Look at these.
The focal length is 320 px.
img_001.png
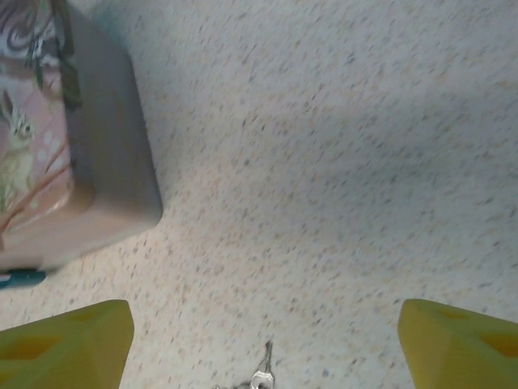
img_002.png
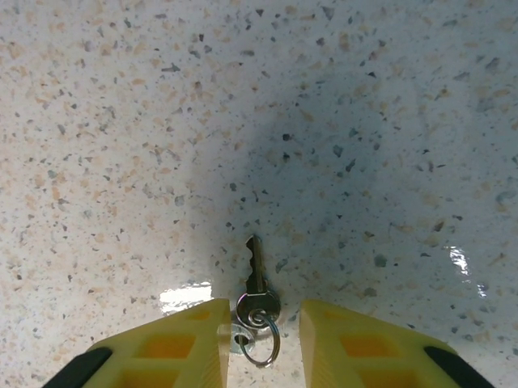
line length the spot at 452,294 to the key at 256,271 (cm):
5.6
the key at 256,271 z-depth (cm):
9.7
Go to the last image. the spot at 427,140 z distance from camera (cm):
8.1
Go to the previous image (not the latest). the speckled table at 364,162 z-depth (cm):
20.4
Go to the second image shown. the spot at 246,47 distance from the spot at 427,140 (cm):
5.4
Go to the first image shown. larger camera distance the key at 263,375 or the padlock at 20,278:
padlock
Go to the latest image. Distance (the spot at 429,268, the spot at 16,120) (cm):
13.6
